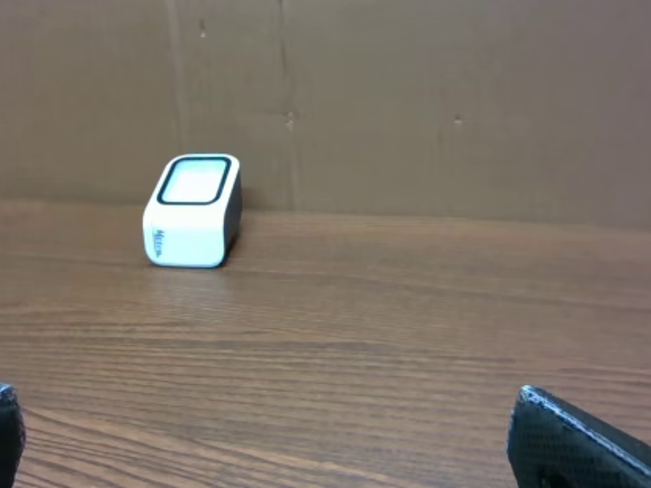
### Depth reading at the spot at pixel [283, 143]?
62.9 centimeters.

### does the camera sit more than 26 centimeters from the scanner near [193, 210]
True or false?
True.

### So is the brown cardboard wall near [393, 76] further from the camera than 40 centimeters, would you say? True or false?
True.

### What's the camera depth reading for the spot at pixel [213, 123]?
63.4 centimeters.

